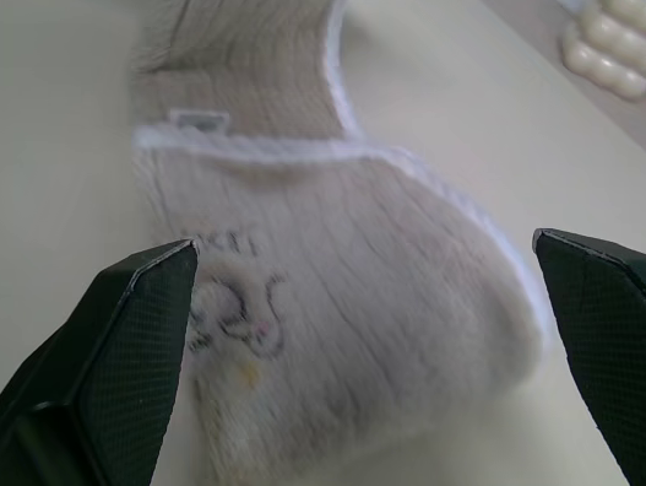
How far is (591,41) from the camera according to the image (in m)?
0.430

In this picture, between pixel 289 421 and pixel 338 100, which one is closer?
pixel 289 421

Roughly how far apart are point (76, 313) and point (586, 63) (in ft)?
1.629

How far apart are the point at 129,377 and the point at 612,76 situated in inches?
19.85

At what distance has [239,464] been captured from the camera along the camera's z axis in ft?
0.370

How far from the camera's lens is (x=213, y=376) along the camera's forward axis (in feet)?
0.393

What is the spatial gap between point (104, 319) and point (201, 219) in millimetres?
81

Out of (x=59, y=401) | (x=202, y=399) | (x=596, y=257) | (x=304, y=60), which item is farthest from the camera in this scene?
(x=304, y=60)

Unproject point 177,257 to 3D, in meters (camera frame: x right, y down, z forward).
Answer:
(-0.028, 0.003, 0.092)

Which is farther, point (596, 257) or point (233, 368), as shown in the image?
point (233, 368)

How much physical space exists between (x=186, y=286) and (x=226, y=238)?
4.6 cm

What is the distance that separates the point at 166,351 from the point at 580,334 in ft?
0.240

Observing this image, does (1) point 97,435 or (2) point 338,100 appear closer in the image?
(1) point 97,435

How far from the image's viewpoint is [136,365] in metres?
0.072

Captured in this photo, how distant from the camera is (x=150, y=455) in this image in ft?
0.247

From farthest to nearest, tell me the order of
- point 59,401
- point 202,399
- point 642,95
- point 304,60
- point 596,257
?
point 642,95
point 304,60
point 202,399
point 596,257
point 59,401

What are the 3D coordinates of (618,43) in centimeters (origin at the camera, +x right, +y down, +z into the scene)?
(26.6, -18.0, 42.5)

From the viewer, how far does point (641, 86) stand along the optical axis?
0.433 m

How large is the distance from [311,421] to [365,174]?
0.317ft

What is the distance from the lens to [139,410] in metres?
0.072

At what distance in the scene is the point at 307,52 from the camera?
8.38 inches

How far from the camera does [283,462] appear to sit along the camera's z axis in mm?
116

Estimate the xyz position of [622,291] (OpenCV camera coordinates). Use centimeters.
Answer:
(4.6, 0.7, 7.4)
